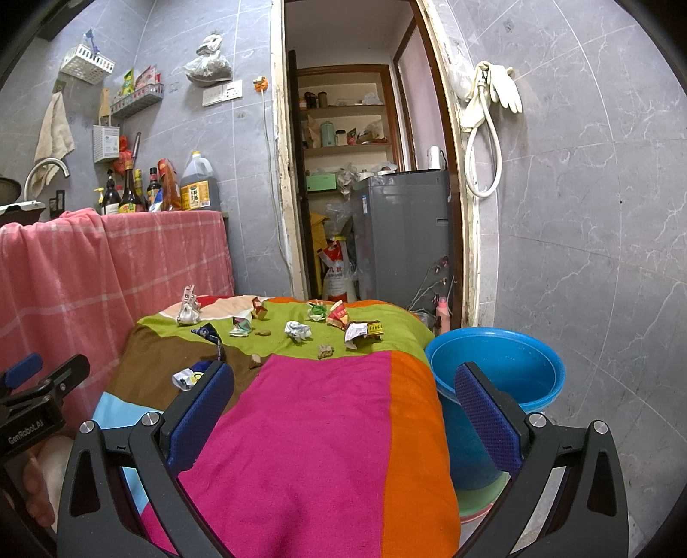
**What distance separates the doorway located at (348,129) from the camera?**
The camera is 2021 mm from the doorway located at (348,129).

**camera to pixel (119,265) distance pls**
Its depth is about 329 mm.

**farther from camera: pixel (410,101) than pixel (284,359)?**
Yep.

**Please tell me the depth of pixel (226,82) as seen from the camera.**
Depth: 735 mm.

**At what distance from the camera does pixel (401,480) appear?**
It's about 164 mm away.

